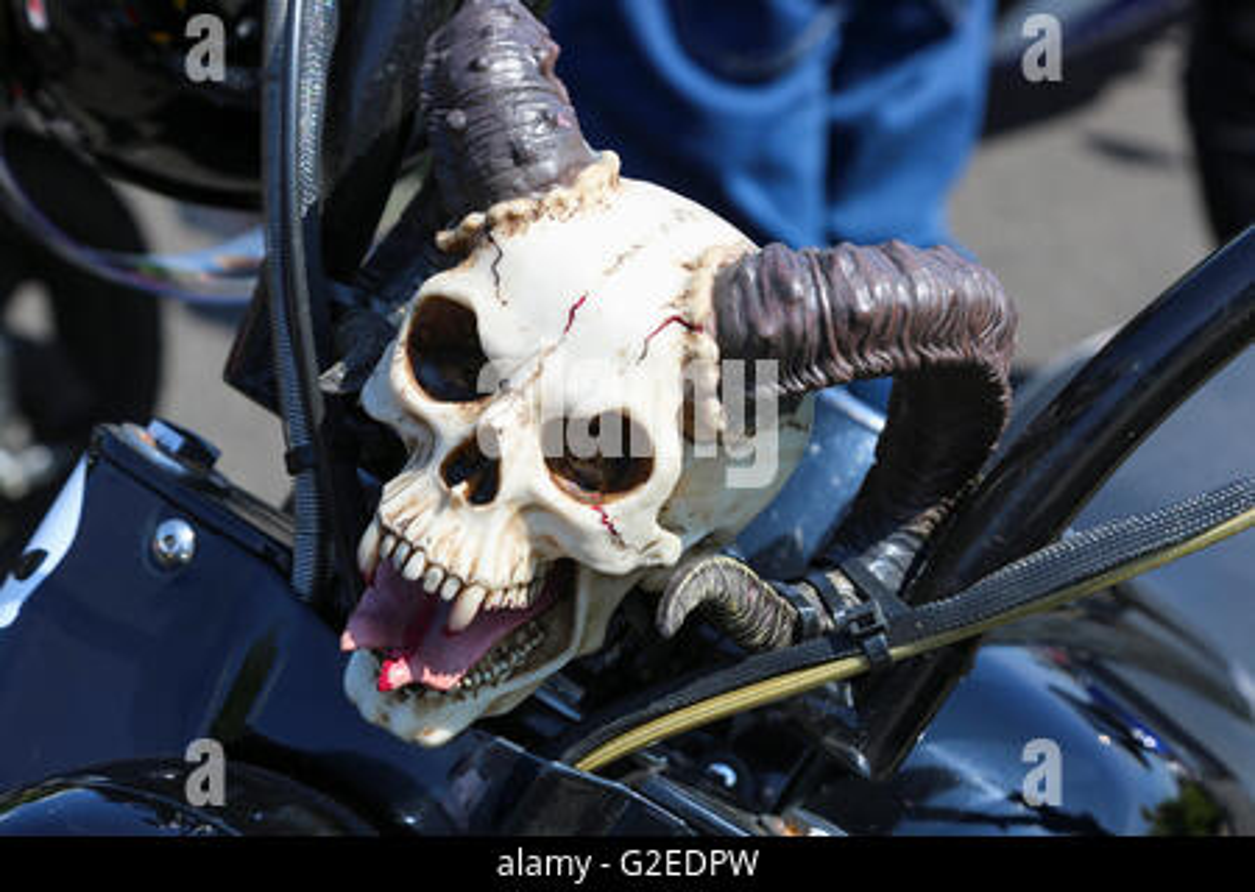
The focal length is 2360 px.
Operator: Estimate how far point 59,754 lies from the skull seen at 542,444 in the physical scene.
A. 215 millimetres B. 46 millimetres C. 76 millimetres D. 128 millimetres
Robot: A
Operator: Where along the depth axis is point 469,121, counting from the camera?
A. 314 millimetres B. 668 millimetres
Robot: B
Operator: Give me the depth of the skull seen at 542,444.
A. 960 millimetres B. 658 millimetres C. 451 millimetres
Robot: B
Operator: I'm trying to figure out if point 528,489 or point 59,754 is closer to the camera. Which?
A. point 528,489 B. point 59,754
Robot: A
